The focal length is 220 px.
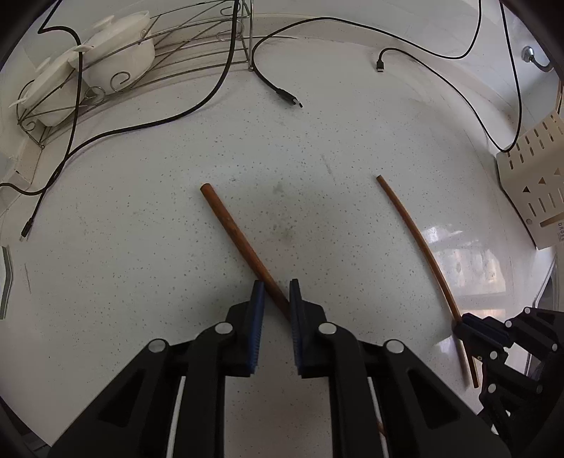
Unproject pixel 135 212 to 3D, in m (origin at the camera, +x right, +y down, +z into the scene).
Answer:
(-0.106, -0.017, 0.133)

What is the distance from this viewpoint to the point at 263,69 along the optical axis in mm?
179

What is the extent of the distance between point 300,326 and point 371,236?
9.4 centimetres

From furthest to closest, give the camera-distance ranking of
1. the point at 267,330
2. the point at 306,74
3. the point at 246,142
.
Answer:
the point at 306,74
the point at 246,142
the point at 267,330

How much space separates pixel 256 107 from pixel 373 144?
0.351 ft

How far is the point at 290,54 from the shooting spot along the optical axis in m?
0.19

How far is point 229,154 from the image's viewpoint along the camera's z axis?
0.492 ft

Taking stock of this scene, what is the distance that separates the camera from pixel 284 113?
0.539 ft

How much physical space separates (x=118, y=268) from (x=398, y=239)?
0.682 feet

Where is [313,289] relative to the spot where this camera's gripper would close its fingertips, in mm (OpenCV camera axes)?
(22, -1, 2)

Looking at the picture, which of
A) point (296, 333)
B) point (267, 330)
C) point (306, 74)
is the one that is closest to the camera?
point (296, 333)

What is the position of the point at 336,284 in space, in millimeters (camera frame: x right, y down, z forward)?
(37, 31, 135)

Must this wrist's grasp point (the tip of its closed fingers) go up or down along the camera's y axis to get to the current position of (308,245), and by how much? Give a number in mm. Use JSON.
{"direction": "up", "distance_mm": 29}

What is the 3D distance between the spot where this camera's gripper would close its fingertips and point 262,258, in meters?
0.02

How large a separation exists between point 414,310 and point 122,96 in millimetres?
359

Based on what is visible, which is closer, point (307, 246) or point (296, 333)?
point (296, 333)

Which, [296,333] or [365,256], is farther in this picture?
[365,256]

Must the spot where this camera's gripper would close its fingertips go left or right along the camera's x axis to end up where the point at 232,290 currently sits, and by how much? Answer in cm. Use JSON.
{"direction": "left", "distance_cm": 2.8}

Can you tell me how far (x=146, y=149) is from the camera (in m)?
0.15

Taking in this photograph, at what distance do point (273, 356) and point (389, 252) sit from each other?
10.8 cm

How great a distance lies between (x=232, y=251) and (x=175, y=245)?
0.04 meters

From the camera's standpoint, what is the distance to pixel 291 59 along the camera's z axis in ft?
0.62

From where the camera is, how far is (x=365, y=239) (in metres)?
0.14

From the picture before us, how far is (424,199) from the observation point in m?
0.16

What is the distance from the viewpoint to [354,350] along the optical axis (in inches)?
2.51

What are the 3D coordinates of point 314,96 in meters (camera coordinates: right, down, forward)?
(0.034, -0.133, 0.174)
